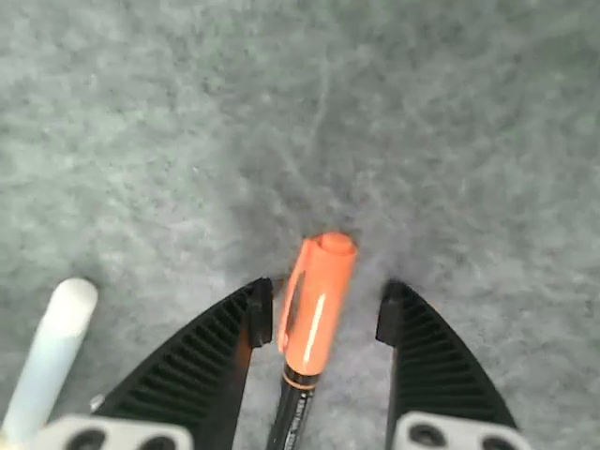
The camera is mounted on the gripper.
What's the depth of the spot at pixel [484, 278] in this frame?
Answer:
12.3 cm.
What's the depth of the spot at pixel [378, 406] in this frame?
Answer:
13.8 cm.
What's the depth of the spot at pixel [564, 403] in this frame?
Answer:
13.6 cm.
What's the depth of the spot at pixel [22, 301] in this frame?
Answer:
13.0 cm.
